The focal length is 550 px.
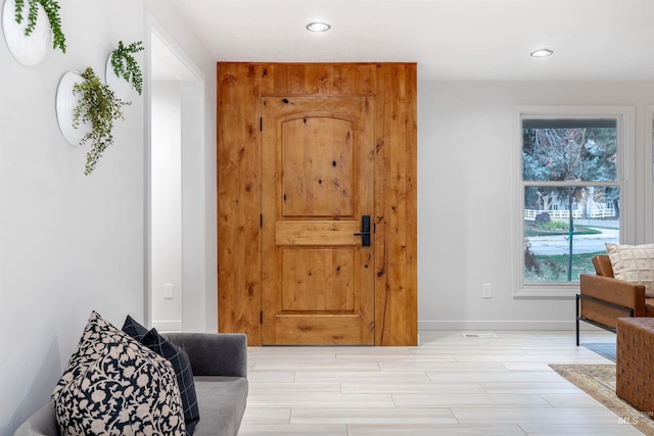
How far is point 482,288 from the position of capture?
17.4 feet

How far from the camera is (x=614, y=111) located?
528 cm

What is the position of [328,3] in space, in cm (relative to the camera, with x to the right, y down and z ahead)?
(1, -127, 325)

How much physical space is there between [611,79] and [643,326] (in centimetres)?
296

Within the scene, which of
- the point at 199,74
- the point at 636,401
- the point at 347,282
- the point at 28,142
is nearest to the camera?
the point at 28,142

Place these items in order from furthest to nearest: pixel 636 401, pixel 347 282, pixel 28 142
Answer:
1. pixel 347 282
2. pixel 636 401
3. pixel 28 142

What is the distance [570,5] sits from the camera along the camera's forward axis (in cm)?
329

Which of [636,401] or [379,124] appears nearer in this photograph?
[636,401]

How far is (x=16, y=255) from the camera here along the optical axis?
1.61 metres

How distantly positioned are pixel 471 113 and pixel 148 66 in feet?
11.1

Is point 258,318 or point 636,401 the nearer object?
point 636,401

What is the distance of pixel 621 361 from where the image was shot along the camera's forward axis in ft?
10.7

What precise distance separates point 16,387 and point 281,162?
125 inches

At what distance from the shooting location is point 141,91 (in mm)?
2543

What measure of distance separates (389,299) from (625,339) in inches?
72.8

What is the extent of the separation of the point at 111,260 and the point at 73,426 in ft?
3.33

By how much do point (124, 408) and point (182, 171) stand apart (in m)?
2.81

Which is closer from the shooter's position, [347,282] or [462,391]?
[462,391]

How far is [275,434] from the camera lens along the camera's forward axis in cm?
280

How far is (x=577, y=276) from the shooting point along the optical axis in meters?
5.41

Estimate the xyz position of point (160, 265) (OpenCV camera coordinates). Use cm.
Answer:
(-158, 46, 522)

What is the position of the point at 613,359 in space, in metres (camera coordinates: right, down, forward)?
(2.17, 1.08, 4.17)

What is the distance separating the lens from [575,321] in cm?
511
